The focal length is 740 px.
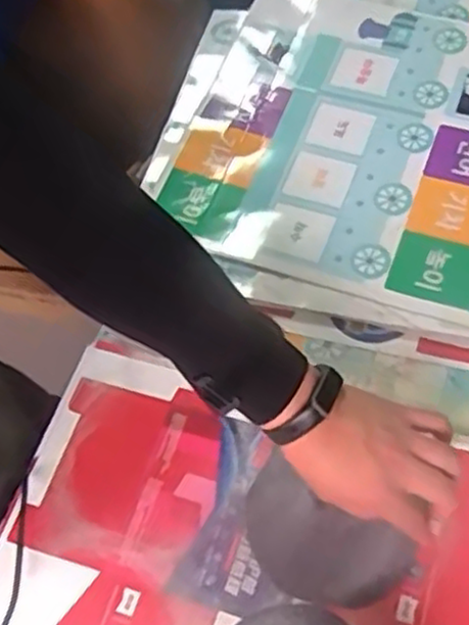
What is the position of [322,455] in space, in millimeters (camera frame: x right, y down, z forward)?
(66, 106, 544)

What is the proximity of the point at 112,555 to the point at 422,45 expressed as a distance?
0.656 metres

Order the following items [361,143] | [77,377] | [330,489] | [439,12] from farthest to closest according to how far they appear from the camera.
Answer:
[439,12] → [361,143] → [77,377] → [330,489]

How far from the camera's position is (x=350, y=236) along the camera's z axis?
0.750 metres

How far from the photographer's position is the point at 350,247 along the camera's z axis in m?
0.743

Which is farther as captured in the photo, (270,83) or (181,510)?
(270,83)

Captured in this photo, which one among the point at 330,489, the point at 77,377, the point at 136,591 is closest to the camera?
the point at 330,489

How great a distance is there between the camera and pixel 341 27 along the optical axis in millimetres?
895

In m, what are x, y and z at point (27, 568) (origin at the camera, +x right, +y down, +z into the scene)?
(-0.172, 0.214, 0.647)

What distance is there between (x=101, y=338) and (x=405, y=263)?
308mm

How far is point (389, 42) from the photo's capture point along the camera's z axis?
0.876 m

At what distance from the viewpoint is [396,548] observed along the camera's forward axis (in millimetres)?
604

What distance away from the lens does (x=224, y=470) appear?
2.155ft

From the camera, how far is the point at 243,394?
20.84 inches

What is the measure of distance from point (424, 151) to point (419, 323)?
21.4cm

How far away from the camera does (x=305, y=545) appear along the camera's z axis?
2.039ft

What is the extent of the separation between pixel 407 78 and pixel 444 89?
4.8 cm

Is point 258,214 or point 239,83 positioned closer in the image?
point 258,214

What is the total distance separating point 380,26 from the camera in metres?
0.883

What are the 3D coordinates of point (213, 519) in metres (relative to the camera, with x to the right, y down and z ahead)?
(-0.017, 0.176, 0.641)

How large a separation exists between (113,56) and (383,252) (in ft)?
2.592

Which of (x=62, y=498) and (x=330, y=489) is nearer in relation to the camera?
(x=330, y=489)

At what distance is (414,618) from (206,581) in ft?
0.555
